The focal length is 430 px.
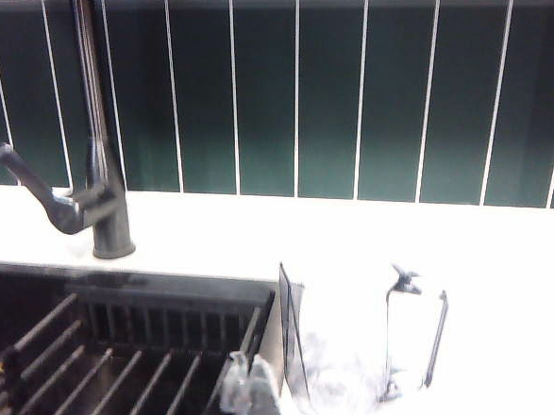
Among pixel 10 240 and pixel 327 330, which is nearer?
pixel 327 330

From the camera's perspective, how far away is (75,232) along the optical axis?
458 mm

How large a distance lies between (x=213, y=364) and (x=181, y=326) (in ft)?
0.16

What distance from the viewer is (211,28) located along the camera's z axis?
1.678 ft

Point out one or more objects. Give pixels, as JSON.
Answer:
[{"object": "clear faceted glass mug", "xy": [363, 343]}]

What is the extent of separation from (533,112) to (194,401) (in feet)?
1.57

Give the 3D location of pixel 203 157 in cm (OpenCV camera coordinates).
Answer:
(-9.6, -6.5, 56.3)

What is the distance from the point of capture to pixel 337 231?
555 millimetres

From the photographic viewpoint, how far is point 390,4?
18.80 inches

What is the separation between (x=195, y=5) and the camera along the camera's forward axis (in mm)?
506

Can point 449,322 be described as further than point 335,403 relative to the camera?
Yes

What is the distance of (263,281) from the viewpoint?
1.505 ft

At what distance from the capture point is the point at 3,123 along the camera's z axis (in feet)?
1.92

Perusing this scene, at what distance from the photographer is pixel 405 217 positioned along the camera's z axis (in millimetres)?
535

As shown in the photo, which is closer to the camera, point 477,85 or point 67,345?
point 67,345

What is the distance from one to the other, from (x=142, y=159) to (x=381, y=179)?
12.40 inches

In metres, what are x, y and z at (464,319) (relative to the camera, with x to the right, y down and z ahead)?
(0.175, 0.104, 0.397)

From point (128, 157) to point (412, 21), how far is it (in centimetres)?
38.9
